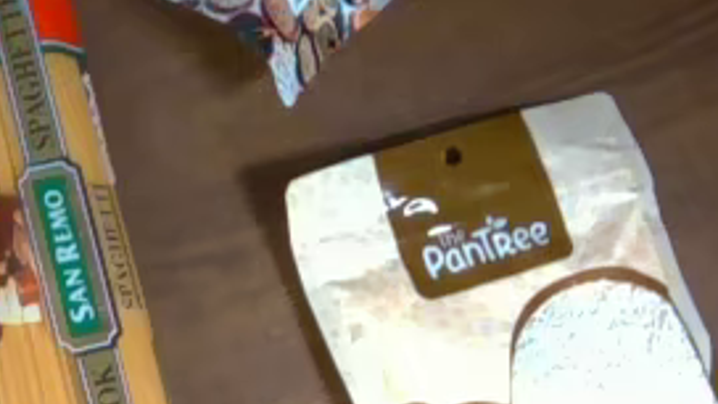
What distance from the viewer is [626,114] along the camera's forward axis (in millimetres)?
412

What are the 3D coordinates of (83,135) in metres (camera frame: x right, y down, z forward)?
(-0.116, -0.029, 0.350)

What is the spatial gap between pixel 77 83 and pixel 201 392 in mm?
143

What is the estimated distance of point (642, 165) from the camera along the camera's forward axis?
15.81 inches

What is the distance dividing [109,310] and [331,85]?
5.68 inches

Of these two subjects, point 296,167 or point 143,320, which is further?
point 296,167

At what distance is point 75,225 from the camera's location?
0.333 metres

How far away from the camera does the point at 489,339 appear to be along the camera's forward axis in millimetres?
364

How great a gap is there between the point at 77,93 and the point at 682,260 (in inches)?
10.49

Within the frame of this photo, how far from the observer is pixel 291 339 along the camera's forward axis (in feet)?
1.204

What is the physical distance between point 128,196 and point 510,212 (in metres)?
0.163

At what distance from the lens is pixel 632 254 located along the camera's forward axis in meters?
0.386

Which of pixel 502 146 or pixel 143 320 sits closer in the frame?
pixel 143 320

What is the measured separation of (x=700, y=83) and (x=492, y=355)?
15.7cm

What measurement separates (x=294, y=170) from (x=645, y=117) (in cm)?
15.4

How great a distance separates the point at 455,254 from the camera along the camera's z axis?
37.2cm

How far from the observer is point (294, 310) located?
1.214 feet

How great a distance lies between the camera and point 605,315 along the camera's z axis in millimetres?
376

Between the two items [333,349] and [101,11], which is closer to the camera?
[333,349]

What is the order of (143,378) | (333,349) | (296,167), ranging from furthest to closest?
(296,167)
(333,349)
(143,378)

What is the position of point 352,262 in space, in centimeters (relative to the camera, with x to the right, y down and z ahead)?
(-0.4, 2.6, 36.6)

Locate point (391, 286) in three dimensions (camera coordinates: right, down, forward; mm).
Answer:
(12, 35, 365)

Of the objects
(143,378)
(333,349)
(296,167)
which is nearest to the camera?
(143,378)
